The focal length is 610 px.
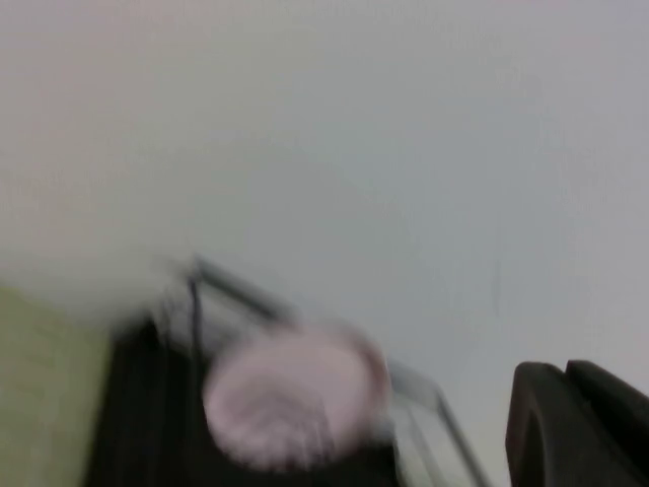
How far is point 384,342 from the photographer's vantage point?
2.575 ft

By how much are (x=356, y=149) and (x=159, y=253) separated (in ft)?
0.81

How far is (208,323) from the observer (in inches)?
28.86

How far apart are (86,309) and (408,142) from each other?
0.40m

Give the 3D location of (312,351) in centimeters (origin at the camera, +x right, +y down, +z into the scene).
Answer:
(-0.8, 10.1, 61.6)

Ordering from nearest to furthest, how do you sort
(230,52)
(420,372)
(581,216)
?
(230,52) → (581,216) → (420,372)

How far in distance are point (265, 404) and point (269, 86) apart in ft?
1.06

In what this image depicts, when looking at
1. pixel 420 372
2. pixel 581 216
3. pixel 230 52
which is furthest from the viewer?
pixel 420 372

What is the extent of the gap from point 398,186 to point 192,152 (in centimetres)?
22.5

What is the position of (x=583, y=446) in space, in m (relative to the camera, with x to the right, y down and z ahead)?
(0.035, 0.026, 0.081)

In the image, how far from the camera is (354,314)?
0.76 metres

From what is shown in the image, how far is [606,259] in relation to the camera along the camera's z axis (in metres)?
0.72

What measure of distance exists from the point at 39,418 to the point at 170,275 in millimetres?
213

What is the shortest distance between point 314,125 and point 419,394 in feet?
1.32

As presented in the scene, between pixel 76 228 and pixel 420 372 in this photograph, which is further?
pixel 420 372

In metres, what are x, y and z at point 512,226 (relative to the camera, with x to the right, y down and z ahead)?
(0.211, -0.027, 0.677)

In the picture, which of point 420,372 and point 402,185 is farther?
point 420,372

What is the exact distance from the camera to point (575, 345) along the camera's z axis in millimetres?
775

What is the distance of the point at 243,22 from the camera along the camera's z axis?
0.59m

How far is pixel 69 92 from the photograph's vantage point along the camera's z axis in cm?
60.3

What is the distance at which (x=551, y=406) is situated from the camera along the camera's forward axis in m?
0.09

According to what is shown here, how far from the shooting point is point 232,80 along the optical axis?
618mm
